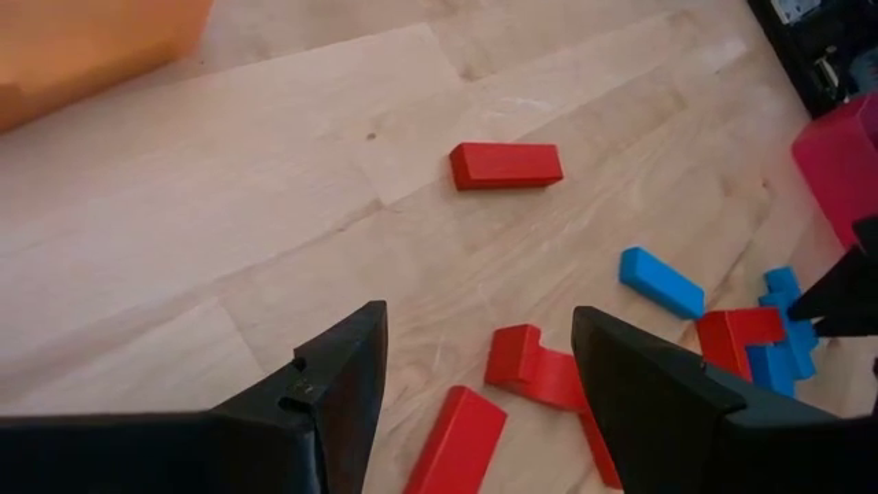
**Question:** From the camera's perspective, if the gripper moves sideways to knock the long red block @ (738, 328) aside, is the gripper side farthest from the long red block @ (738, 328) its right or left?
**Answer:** left

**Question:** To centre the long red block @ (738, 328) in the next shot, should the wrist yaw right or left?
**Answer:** right

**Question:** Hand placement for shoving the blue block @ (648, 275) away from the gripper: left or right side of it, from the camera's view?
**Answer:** left

